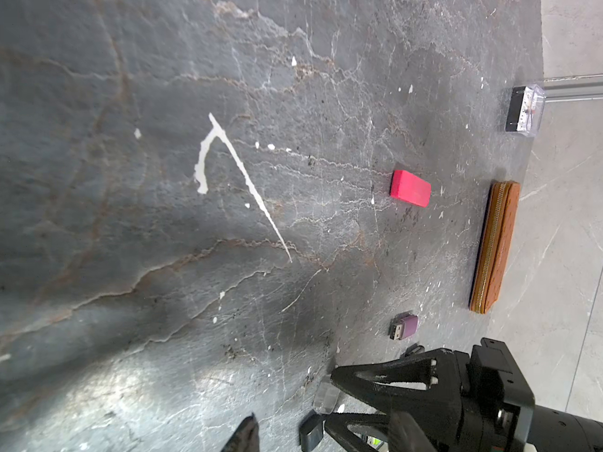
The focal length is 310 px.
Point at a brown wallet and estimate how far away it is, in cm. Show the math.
Position in the image: (504, 190)
Endpoints: (482, 313), (507, 182)
Span in pixels = √((507 − 482)² + (313 − 182)²) = 133 px
Real span ≈ 18.7 cm
Distance from the camera = focal length × real span ÷ span in pixels = 310 × 18.7 ÷ 133 = 43.6 cm
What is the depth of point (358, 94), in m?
0.164
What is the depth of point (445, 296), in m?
0.382
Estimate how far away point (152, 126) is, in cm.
9.2
